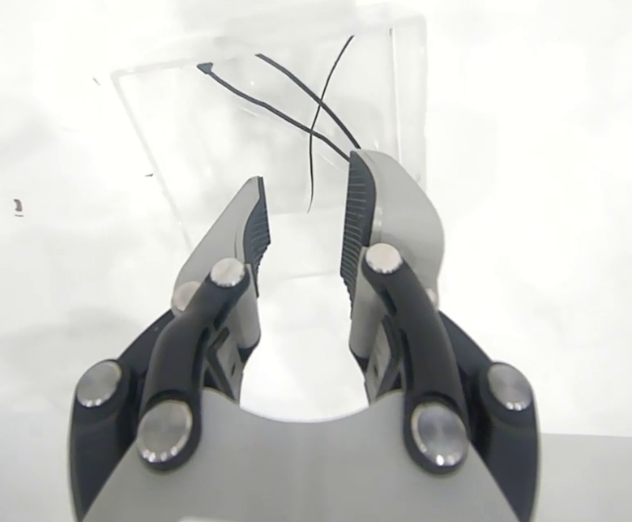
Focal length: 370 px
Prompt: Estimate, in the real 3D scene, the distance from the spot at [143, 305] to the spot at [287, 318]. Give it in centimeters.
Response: roughly 9.2cm

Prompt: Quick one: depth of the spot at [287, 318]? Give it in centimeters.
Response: roughly 24.4cm

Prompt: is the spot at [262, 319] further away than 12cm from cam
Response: yep

